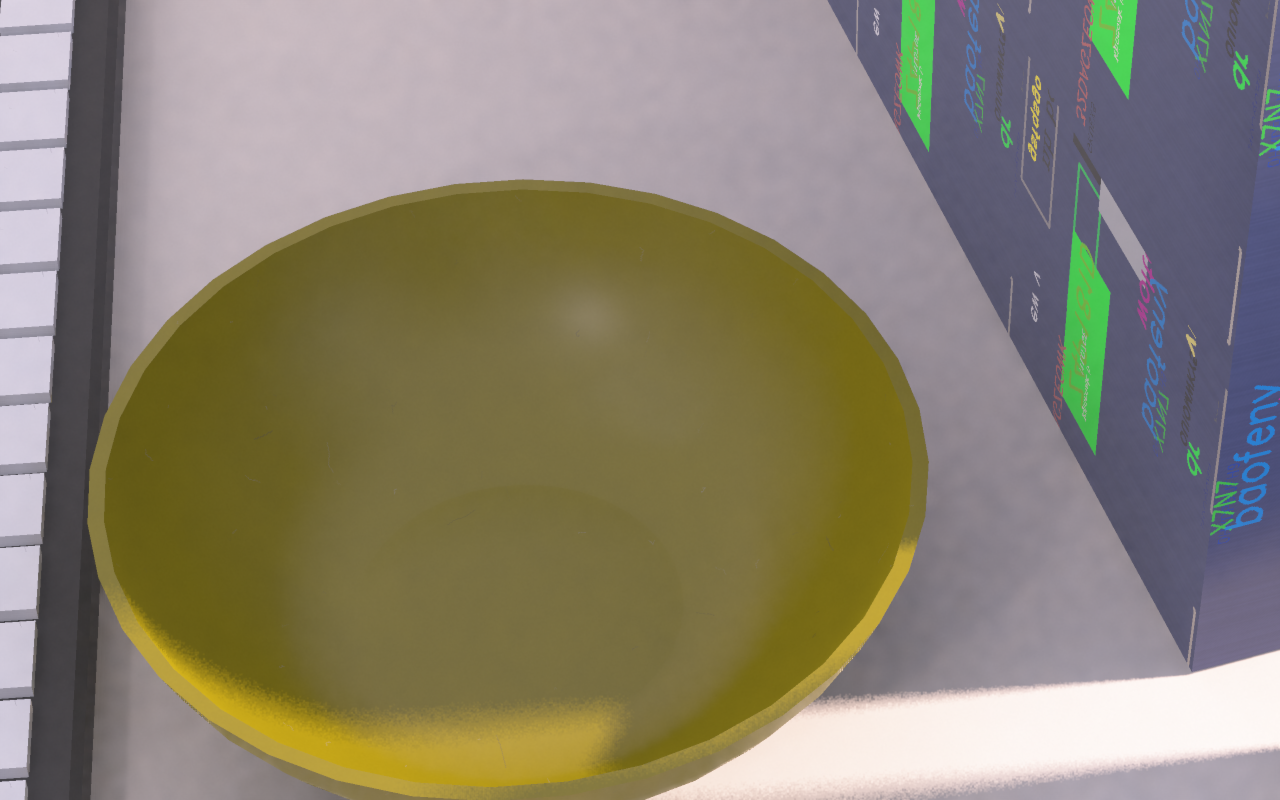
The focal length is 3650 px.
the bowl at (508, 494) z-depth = 72.5 cm
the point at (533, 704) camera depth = 68.8 cm
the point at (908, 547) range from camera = 65.9 cm
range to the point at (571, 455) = 73.1 cm
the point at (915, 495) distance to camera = 66.8 cm
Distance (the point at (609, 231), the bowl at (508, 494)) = 5.6 cm
